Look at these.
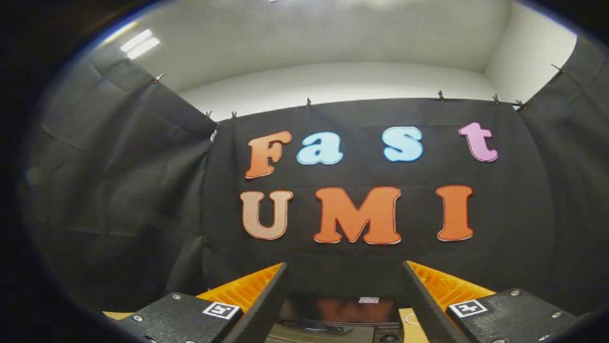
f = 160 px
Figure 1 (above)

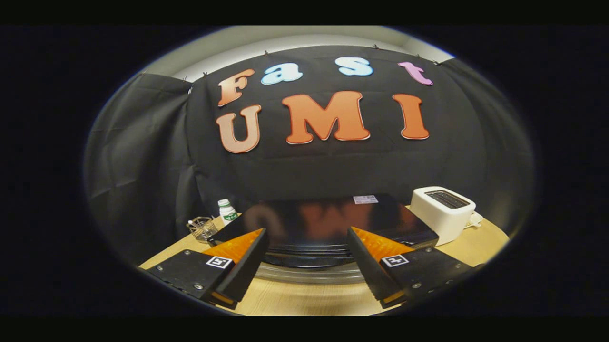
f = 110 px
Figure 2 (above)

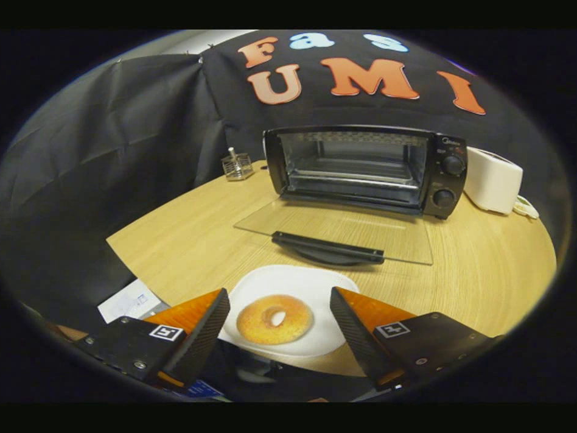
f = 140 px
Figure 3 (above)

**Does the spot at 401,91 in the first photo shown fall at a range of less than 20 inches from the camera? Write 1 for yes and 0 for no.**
0

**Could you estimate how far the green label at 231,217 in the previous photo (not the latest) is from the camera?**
It's 13.5 inches away.

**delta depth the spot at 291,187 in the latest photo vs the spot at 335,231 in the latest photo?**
Something like 3.3 inches.

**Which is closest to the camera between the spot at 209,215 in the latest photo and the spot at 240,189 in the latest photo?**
It's the spot at 209,215 in the latest photo.

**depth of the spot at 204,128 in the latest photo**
About 24.2 inches from the camera.

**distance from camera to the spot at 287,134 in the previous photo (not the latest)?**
Looks like 19.9 inches.

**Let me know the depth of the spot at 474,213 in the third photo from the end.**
Roughly 14.8 inches.

